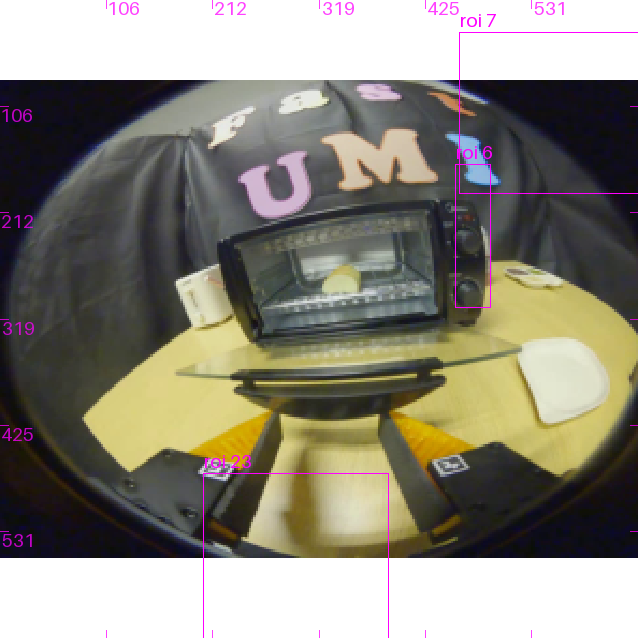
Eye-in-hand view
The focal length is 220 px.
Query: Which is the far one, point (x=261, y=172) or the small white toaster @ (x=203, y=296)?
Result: point (x=261, y=172)
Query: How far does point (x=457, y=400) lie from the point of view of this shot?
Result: 16 cm
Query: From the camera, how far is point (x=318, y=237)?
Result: 30 cm
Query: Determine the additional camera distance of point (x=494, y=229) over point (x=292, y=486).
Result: 40 cm
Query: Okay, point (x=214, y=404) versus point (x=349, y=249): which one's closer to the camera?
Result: point (x=214, y=404)
